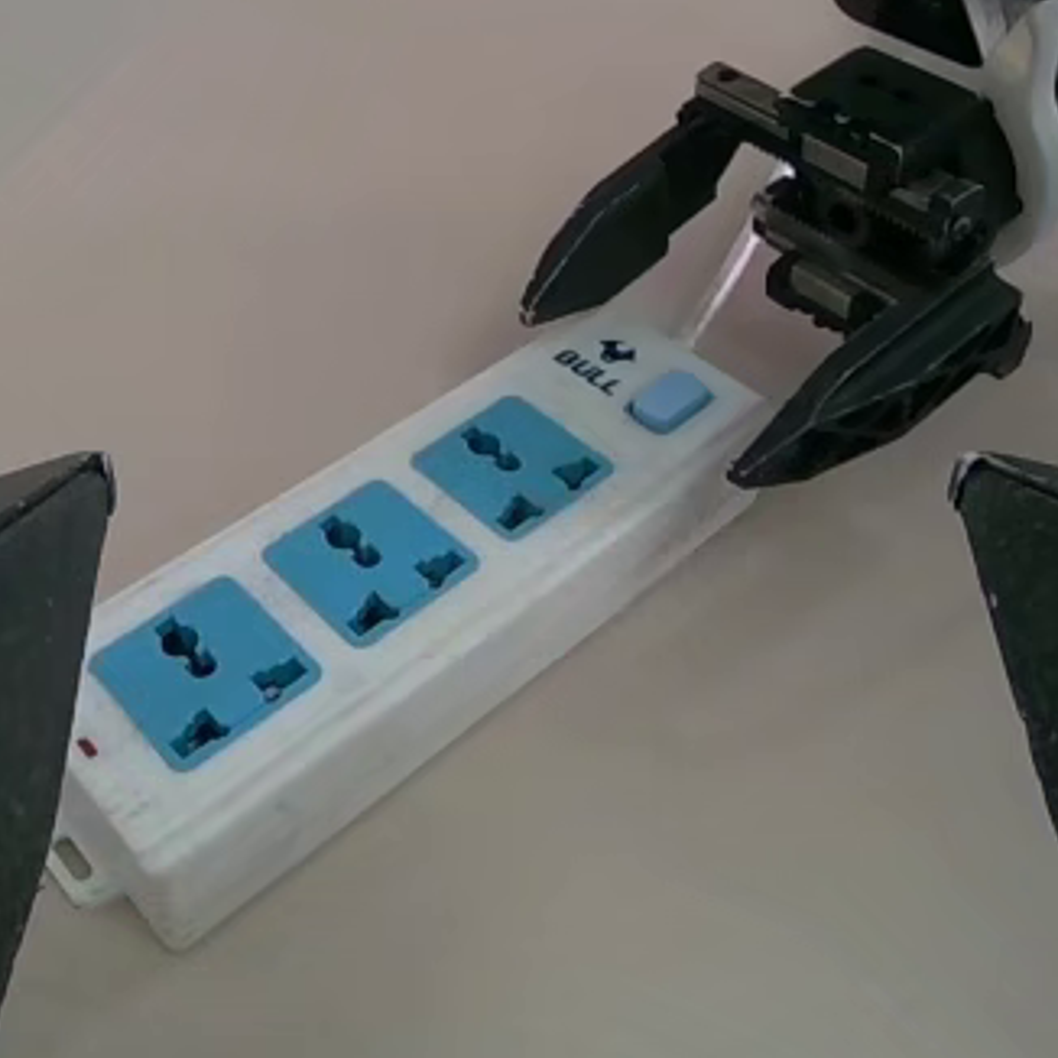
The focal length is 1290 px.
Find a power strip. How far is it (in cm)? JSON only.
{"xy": [283, 673], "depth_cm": 25.8}
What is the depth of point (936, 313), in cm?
29.3
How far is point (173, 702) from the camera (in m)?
0.25
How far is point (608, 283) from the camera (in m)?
0.35
